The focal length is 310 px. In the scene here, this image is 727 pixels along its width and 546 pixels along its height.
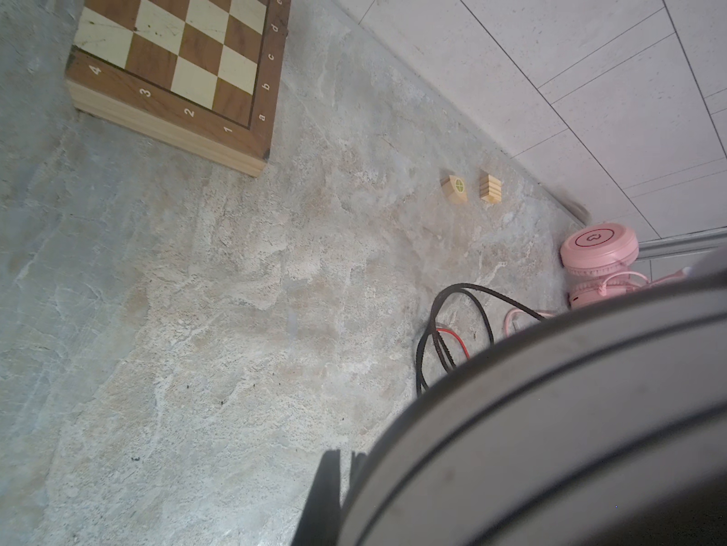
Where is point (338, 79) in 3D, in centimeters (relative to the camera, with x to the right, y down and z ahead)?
(-2.8, -18.8, 32.8)

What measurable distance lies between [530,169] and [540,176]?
3.1 cm

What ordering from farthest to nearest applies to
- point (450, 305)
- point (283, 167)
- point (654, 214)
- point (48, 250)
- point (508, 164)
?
point (654, 214)
point (508, 164)
point (450, 305)
point (283, 167)
point (48, 250)

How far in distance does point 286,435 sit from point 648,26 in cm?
53.7

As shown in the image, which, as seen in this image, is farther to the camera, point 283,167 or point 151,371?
point 283,167

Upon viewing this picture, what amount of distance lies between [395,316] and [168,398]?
0.712 ft

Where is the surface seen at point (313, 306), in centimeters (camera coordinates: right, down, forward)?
(-4.7, 2.9, 27.2)

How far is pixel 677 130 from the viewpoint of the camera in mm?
487

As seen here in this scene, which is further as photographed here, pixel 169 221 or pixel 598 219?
pixel 598 219

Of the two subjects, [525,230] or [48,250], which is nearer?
[48,250]

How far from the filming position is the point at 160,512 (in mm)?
182

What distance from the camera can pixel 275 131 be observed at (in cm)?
27.5

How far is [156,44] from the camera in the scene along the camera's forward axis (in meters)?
0.197

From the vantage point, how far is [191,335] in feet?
0.685

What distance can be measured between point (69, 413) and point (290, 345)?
14.4cm

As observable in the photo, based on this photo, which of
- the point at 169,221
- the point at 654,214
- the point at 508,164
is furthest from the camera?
the point at 654,214

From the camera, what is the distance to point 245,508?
21.3 centimetres

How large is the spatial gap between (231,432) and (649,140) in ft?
2.199

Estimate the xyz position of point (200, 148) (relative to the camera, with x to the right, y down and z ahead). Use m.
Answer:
(-0.122, -0.086, 0.221)

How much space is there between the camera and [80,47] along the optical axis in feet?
0.561

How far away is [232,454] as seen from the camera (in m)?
0.213

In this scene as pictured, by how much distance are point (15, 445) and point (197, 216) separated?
6.41 inches

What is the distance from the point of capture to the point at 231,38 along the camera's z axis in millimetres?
229
